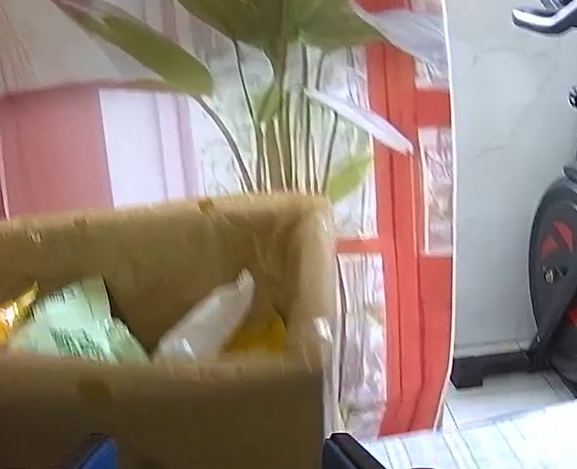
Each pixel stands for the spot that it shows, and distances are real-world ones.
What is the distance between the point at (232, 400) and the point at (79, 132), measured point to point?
18.2 inches.
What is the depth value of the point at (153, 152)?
23.7 inches.
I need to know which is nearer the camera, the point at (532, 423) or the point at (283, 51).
The point at (532, 423).
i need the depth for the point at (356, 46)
25.2 inches.
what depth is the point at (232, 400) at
7.0 inches.
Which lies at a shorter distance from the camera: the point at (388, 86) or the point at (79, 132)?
The point at (79, 132).
